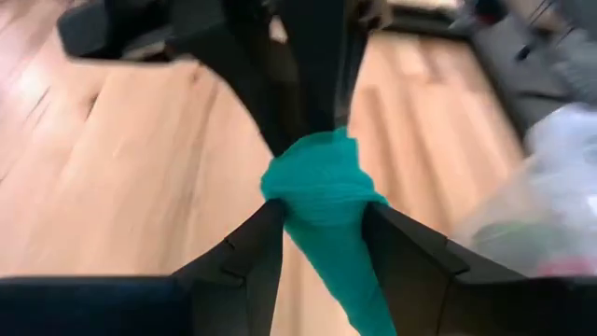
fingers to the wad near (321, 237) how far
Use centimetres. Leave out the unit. 0.8
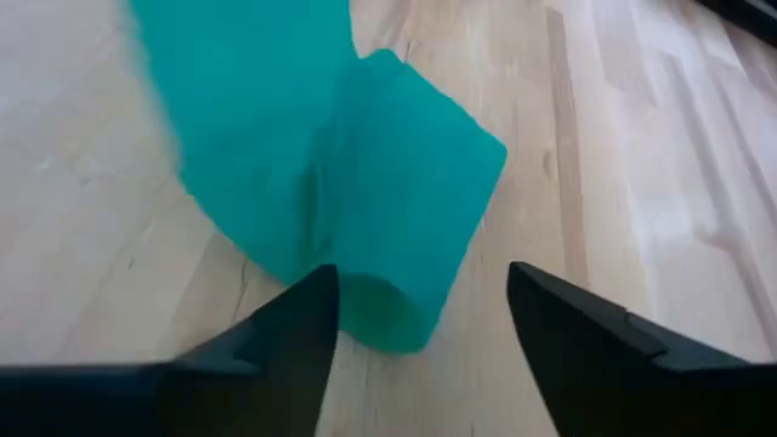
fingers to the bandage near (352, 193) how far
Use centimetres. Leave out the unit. 4.2
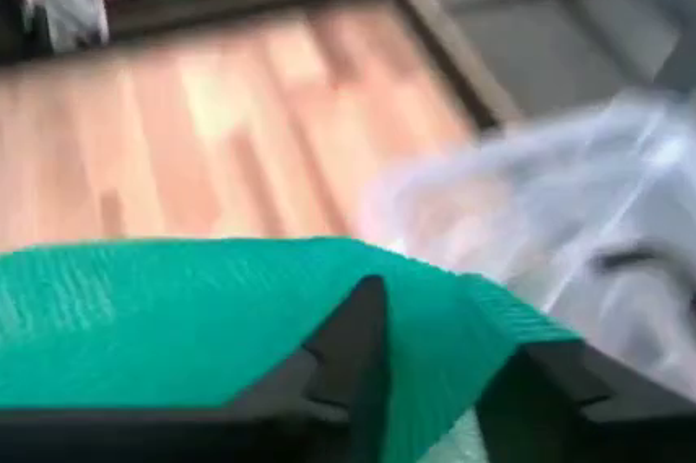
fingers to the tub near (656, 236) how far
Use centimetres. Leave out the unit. 20.5
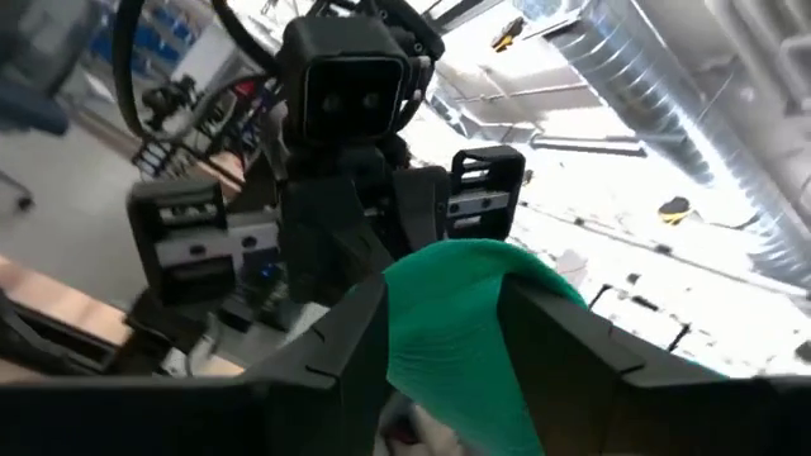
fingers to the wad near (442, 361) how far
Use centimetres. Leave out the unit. 1.7
